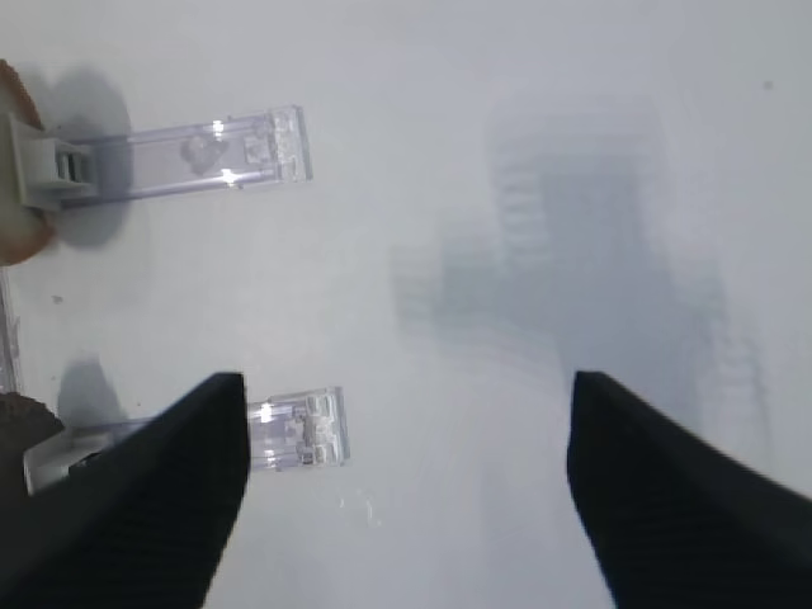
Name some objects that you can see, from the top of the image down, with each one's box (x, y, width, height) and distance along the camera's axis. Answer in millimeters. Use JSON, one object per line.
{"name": "beige round object", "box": [0, 60, 55, 205], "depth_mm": 279}
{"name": "clear plastic strip", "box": [62, 107, 250, 101], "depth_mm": 320}
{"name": "clear plastic strip", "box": [72, 387, 278, 84], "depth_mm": 328}
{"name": "dark brown round object", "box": [0, 393, 63, 118], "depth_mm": 285}

